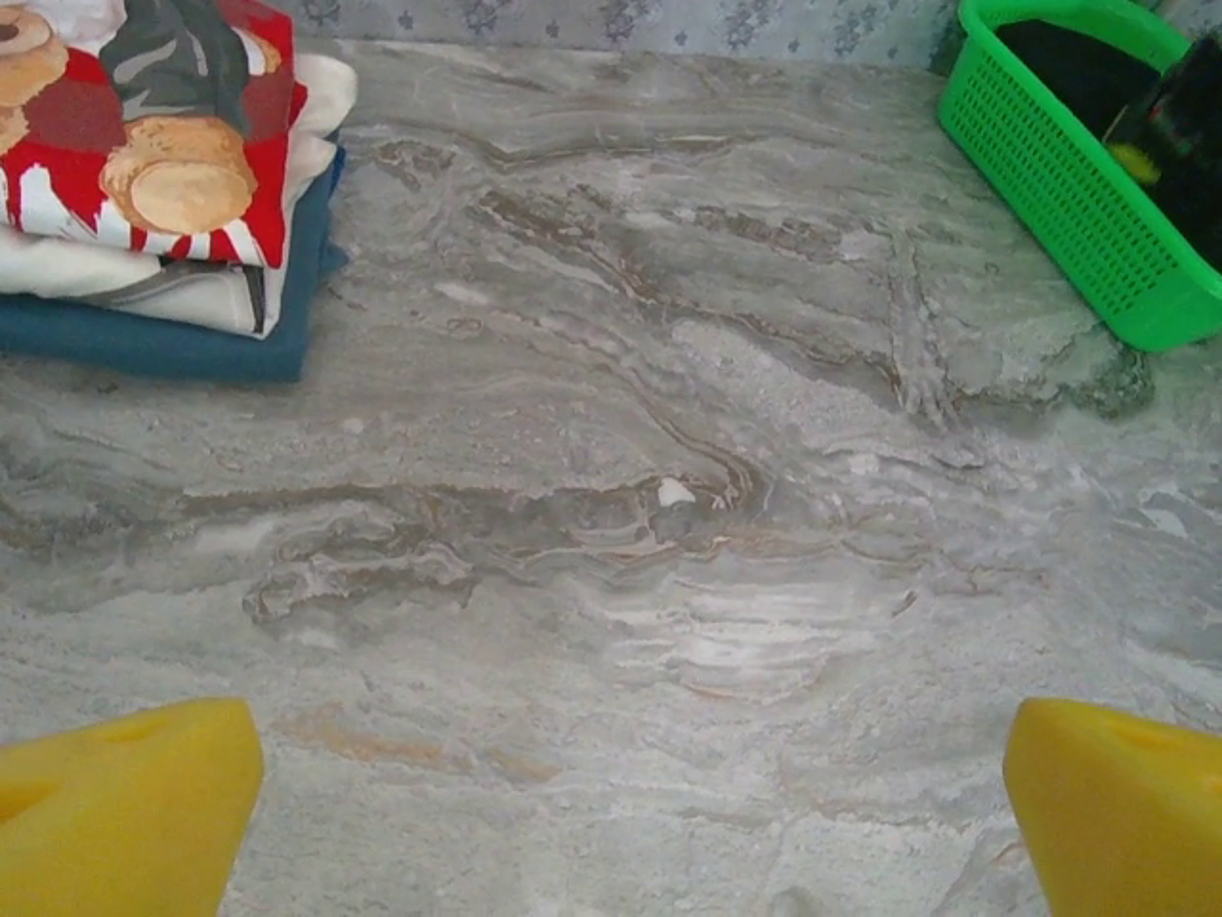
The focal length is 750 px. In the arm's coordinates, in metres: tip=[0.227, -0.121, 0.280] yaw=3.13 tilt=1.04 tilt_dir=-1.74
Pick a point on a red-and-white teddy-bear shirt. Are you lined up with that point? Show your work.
Red-and-white teddy-bear shirt: at (174, 132)
Going straight down, the gripper lands at: (471, 876)
Gap right in the image ≈ -0.173 m
Gap up in the image ≈ 0.286 m
Image right, in the arm's axes = (cos(yaw), sin(yaw)) = (cos(3.13), sin(3.13)) = (-1.000, 0.012)
Image up, in the arm's axes = (-sin(yaw), cos(yaw)) = (-0.012, -1.000)
Move = gap right × image right + gap up × image up = -0.173 × (-1.000, 0.012) + 0.286 × (-0.012, -1.000) = (0.170, -0.288) m
Target = tip + move = (0.227, -0.121) + (0.170, -0.288) = (0.397, -0.409) m
Distance to move = √(0.170² + (-0.288)²) = 0.334 m
Lined up (within 0.02 m)? 0.334 ≥ 0.02, so no
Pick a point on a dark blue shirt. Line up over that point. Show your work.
Dark blue shirt: at (151, 341)
Going straight down, the gripper lands at: (471, 876)
Gap right in the image ≈ -0.176 m
Gap up in the image ≈ 0.214 m
Image right, in the arm's axes = (cos(yaw), sin(yaw)) = (cos(3.13), sin(3.13)) = (-1.000, 0.012)
Image up, in the arm's axes = (-sin(yaw), cos(yaw)) = (-0.012, -1.000)
Move = gap right × image right + gap up × image up = -0.176 × (-1.000, 0.012) + 0.214 × (-0.012, -1.000) = (0.173, -0.216) m
Target = tip + move = (0.227, -0.121) + (0.173, -0.216) = (0.400, -0.337) m
Distance to move = √(0.173² + (-0.216)²) = 0.277 m
Lined up to begin with (within 0.02 m)? 0.277 ≥ 0.02, so no
